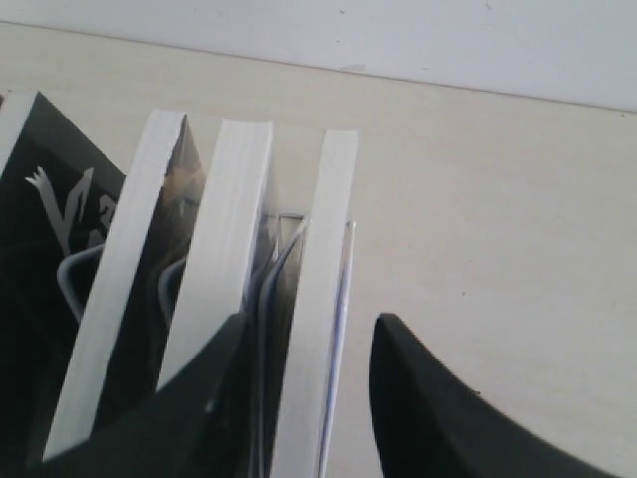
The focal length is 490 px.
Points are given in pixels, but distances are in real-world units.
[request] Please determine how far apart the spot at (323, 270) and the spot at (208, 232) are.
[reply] Best guess: 3.7 cm.
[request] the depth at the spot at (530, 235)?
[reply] The depth is 36.4 cm.
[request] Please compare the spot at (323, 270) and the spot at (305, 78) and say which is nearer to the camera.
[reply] I'd say the spot at (323, 270).
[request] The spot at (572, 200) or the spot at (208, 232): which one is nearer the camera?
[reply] Pretty sure it's the spot at (208, 232).
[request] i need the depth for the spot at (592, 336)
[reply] Maybe 33.8 cm.
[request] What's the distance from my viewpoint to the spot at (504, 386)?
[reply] Roughly 32.8 cm from the viewpoint.
